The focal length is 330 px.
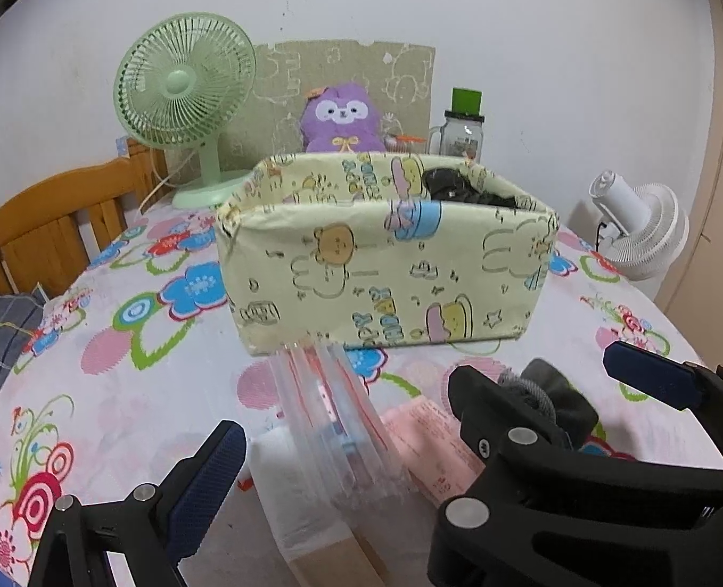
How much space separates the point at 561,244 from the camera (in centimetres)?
38.1

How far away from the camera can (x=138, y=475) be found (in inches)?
5.03

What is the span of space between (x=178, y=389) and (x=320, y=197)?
201 millimetres

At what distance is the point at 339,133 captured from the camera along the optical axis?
50.5 centimetres

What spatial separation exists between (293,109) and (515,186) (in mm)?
527

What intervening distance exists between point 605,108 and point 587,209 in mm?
310

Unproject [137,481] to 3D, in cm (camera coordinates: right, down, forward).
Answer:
(-12.4, 9.6, 12.5)

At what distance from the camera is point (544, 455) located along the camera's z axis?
56mm

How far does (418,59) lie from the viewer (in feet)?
1.764

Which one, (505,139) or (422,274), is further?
(505,139)

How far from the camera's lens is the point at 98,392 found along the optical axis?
0.172m

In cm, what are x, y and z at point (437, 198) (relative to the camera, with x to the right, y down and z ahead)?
(5.6, -7.2, 23.4)

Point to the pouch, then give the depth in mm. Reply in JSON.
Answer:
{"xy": [558, 397], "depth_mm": 136}

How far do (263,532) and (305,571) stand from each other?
3.3 centimetres

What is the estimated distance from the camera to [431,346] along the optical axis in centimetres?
21.6

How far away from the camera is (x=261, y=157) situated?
62.0cm

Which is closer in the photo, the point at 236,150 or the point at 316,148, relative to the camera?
the point at 316,148
